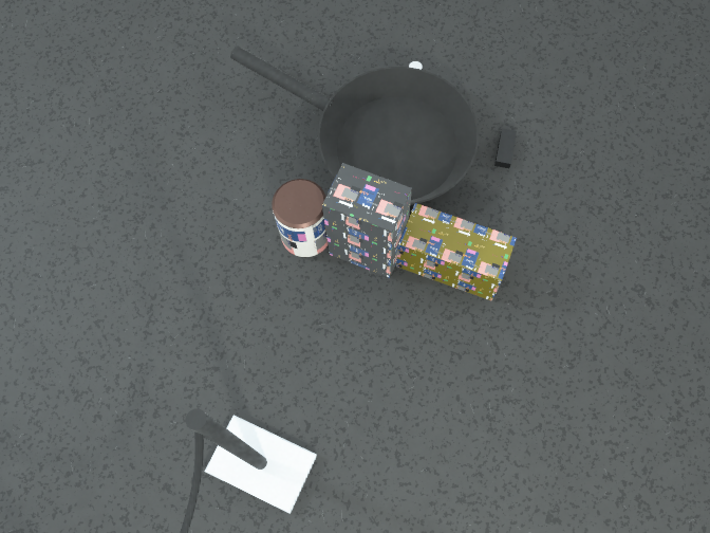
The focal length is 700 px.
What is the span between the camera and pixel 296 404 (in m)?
0.947

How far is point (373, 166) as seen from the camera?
1.072 metres

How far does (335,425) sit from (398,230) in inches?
10.79

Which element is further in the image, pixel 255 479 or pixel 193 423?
pixel 255 479

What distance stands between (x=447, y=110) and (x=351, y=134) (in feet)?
0.507

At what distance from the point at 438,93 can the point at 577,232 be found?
0.983 feet

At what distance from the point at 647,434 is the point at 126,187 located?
2.705 ft

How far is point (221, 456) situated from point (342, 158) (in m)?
0.473

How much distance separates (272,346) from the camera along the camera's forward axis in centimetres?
97.8

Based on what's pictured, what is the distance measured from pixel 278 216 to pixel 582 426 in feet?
1.606

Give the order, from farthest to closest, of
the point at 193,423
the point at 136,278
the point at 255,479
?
the point at 136,278 > the point at 255,479 > the point at 193,423

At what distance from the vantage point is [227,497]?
90.6 centimetres

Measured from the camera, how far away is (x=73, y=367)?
0.974 meters

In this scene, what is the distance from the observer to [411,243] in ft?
3.074

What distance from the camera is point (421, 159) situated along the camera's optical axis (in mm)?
1075

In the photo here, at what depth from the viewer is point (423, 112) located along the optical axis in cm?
110.5

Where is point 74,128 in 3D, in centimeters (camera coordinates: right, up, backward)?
(-44.7, 22.0, -111.5)

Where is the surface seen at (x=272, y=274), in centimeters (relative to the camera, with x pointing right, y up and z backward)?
(-12.0, -1.1, -101.7)

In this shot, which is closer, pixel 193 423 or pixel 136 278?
pixel 193 423

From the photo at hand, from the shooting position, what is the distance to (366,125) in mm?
1099

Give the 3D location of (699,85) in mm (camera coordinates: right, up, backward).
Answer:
(548, 288, -1115)

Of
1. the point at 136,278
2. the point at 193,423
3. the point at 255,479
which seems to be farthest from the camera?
the point at 136,278
